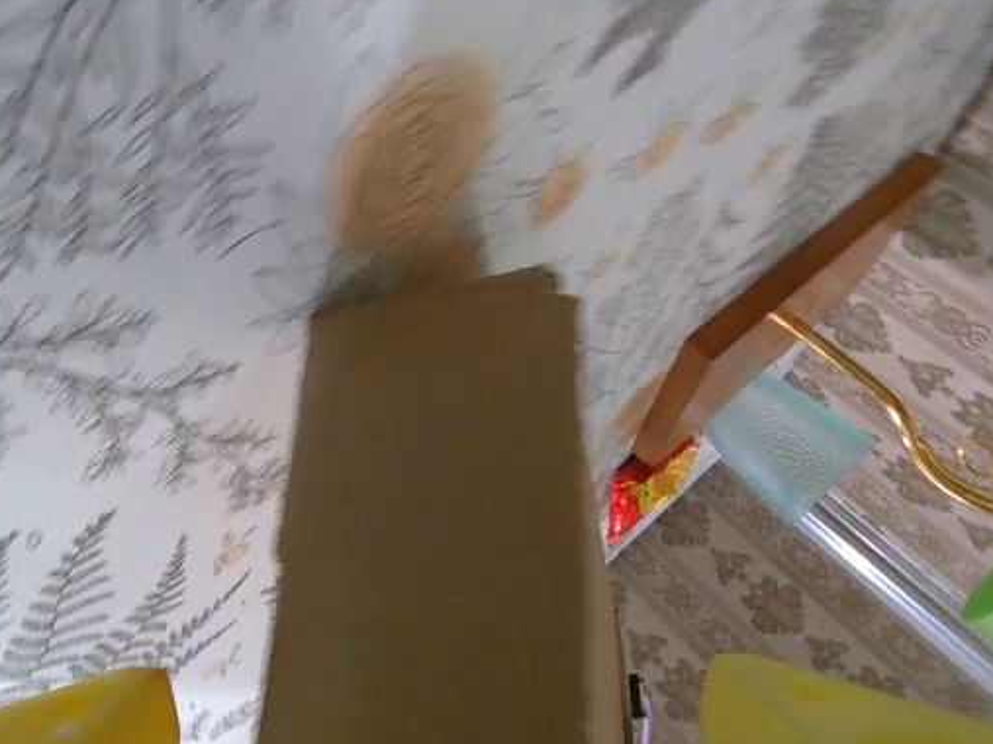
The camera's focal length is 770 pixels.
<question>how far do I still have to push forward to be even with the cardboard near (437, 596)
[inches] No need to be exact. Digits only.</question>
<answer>1</answer>
